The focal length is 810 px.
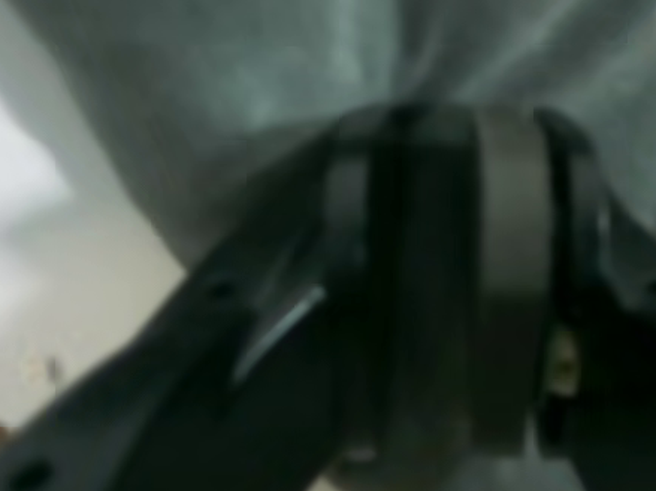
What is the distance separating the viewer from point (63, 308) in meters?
0.11

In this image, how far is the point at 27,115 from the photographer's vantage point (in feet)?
0.35

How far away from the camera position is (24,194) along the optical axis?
10.8 centimetres

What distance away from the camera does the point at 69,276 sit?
0.359ft
